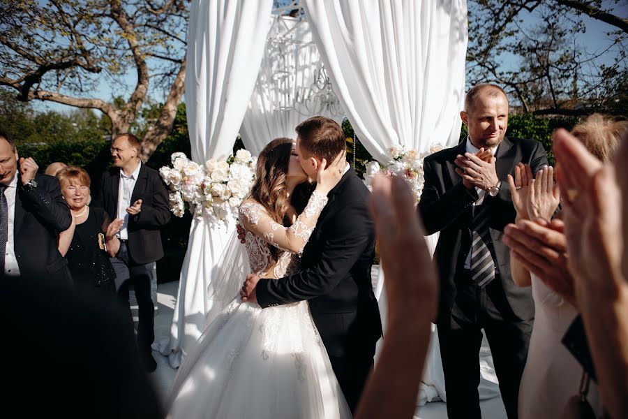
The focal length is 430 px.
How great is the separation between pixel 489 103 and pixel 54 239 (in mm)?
3003

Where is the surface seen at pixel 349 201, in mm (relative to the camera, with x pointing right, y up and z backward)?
(173, 39, -2059)

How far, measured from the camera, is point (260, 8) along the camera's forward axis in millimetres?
3826

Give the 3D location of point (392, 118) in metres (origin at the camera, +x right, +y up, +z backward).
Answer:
(0.65, 0.76, -3.57)

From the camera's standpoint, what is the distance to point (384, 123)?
3.50 meters

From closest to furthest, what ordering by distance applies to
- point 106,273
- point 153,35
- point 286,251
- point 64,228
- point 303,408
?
point 303,408 → point 286,251 → point 64,228 → point 106,273 → point 153,35

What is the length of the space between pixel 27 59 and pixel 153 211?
614 cm

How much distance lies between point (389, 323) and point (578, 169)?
39cm

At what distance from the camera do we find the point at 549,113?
7.71m

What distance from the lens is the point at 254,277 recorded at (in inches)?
88.4

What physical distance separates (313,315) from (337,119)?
368 cm

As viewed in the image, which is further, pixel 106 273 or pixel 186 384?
pixel 106 273

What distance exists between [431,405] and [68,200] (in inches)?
137

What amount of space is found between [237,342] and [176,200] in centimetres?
233

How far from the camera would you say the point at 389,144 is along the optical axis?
3.53 m

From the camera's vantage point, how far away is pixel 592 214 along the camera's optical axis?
2.06ft

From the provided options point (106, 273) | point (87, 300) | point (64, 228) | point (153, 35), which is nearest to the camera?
point (87, 300)

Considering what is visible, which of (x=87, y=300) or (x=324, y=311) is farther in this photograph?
(x=324, y=311)

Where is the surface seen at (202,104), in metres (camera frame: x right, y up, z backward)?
(-1.04, 0.98, -3.98)

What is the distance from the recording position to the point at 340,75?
3594mm

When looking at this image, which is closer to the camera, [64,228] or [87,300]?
[87,300]

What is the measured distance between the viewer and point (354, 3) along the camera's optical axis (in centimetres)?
344

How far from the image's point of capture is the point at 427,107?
347 centimetres
